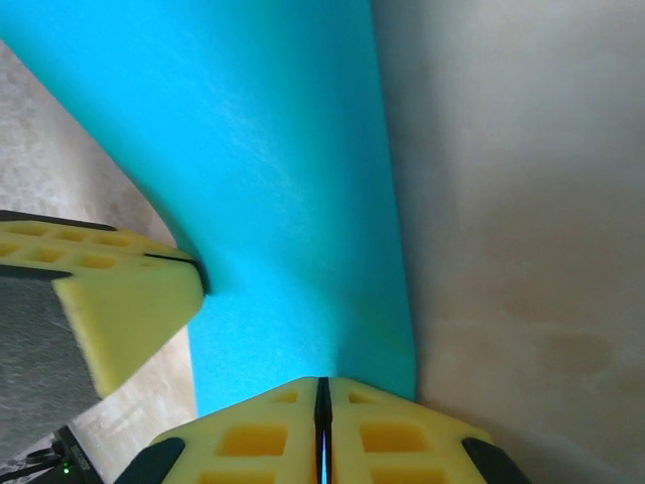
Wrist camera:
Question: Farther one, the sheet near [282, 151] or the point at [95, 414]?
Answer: point at [95, 414]

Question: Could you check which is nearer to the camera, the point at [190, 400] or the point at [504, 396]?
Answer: point at [504, 396]

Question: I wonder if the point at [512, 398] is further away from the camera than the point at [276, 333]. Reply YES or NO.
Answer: NO

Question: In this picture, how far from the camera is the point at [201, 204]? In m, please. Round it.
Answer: 0.11

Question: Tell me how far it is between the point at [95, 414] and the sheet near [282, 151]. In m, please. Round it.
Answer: 0.34

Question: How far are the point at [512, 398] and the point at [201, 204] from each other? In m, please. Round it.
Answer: 0.09

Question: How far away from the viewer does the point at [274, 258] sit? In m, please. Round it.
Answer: 0.10

